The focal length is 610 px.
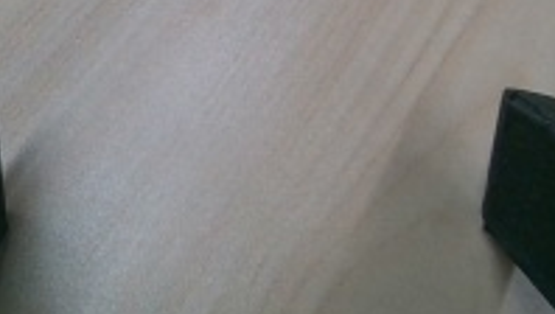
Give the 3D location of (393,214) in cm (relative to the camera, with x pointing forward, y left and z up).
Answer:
(11.3, -2.0, -1.0)

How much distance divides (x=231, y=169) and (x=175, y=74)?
22 mm

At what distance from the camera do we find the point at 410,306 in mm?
108

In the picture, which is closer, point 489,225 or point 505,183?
point 505,183

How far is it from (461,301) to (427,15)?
5.7cm

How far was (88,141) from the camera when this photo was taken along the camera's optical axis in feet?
0.359

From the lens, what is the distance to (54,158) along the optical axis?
4.23 inches

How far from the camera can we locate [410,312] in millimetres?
107

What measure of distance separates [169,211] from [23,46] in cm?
4.5

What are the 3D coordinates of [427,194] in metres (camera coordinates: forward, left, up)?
(0.115, -0.026, -0.006)

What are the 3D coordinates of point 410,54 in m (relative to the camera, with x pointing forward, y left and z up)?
(0.126, -0.026, 0.021)

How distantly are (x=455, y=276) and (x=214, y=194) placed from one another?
43 mm

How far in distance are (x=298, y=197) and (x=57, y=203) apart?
43mm

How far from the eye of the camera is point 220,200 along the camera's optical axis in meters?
0.109

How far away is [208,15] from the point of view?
12.3cm

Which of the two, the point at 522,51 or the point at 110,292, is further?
the point at 522,51

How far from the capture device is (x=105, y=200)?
106mm

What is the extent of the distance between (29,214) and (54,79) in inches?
1.06

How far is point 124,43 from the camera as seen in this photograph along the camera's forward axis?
0.118 m

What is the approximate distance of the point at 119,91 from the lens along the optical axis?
11.4 cm
